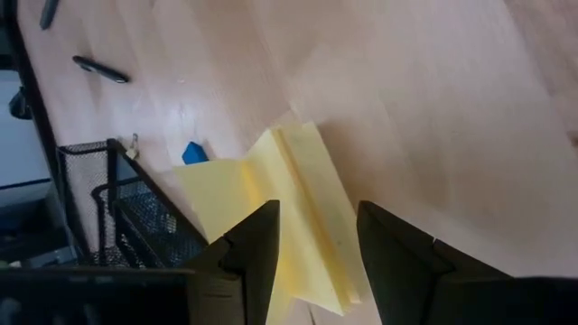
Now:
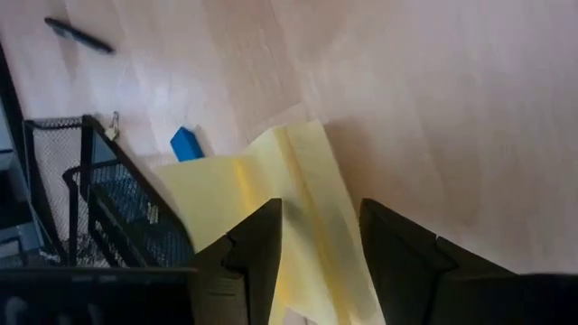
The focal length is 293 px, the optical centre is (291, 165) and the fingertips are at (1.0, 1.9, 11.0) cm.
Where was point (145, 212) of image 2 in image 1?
[164, 223]
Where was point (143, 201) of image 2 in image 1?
[162, 213]
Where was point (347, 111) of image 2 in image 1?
[331, 112]
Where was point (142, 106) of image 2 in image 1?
[157, 128]
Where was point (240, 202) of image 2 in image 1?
[248, 203]
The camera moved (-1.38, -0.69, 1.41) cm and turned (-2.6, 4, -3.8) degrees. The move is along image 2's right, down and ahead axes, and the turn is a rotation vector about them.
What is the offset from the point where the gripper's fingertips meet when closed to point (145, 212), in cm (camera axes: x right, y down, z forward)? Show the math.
In image 1: (164, 223)
Lens distortion: small, but the point shifts too little to triangulate reliably
Estimated depth ~ 22.7 cm
Right of the camera = (x - centre x) * depth / focal length = (145 - 291) * 22.7 / 293 = -11.3 cm
Down from the camera = (y - centre y) * depth / focal length = (212 - 165) * 22.7 / 293 = 3.6 cm
From the fingertips = (right, down, depth) - fingertips = (-11.3, 3.6, 22.7) - (1.0, 1.9, 11.0) = (-12.3, 1.7, 11.7) cm
Between the fingers? no
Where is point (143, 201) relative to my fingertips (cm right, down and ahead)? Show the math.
In image 1: (162, 213)
Lens distortion: small
Corrected for the turn = (162, 213) rotated by (2.6, -4, 3.8) degrees = (135, 191)
Parallax in y = 191 - 201 = -10 px
Pixels from centre = 191 - 165 = 26 px
Depth = (focal length * move down - pixels from centre * move ahead) / parallax = (293 * (-0.69) - 26 * 1.41) / (-10) = (-202.17 - 36.66) / (-10) = -238.83 / (-10) = 23.9 cm
Right of the camera = (x - centre x) * depth / focal length = (143 - 291) * 23.9 / 293 = -12.1 cm
Down from the camera = (y - centre y) * depth / focal length = (201 - 165) * 23.9 / 293 = 2.9 cm
From the fingertips = (right, down, depth) - fingertips = (-12.1, 2.9, 23.9) - (1.0, 1.9, 11.0) = (-13.1, 1.0, 12.9) cm
Between the fingers? no
